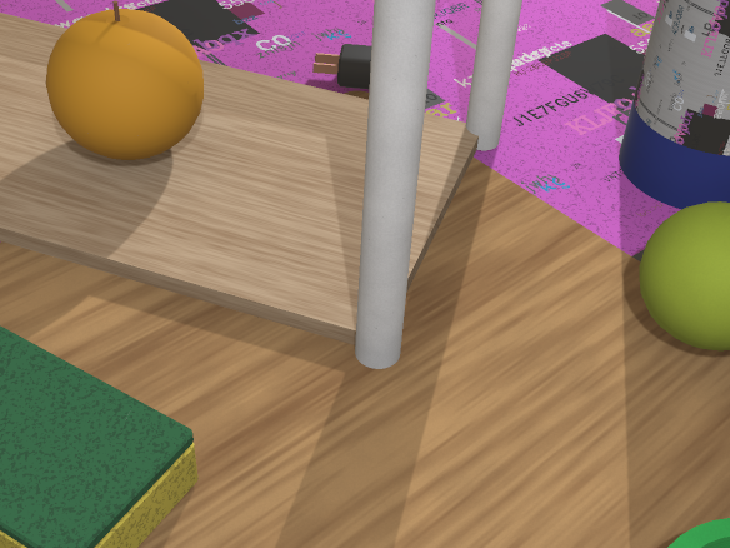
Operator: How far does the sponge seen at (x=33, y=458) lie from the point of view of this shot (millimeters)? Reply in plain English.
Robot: The depth of the sponge seen at (x=33, y=458) is 362 millimetres.
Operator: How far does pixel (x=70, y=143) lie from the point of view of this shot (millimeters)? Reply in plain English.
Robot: The depth of pixel (x=70, y=143) is 550 millimetres.
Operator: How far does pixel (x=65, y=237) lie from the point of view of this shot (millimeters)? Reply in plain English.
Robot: The depth of pixel (x=65, y=237) is 490 millimetres.
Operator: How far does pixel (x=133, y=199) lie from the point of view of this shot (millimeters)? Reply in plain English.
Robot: The depth of pixel (x=133, y=199) is 515 millimetres.
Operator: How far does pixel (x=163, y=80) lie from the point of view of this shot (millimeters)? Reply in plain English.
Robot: The depth of pixel (x=163, y=80) is 496 millimetres.
